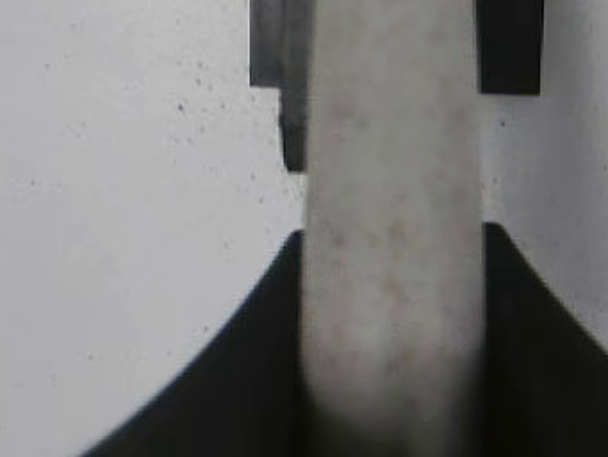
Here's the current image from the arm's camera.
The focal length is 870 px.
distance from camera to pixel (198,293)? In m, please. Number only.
0.261
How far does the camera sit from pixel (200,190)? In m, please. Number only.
0.252
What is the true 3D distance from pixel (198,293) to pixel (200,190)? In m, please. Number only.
0.030
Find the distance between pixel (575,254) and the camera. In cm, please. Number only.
24.1
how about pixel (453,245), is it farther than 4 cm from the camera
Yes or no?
Yes
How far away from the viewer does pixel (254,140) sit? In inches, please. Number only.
9.7
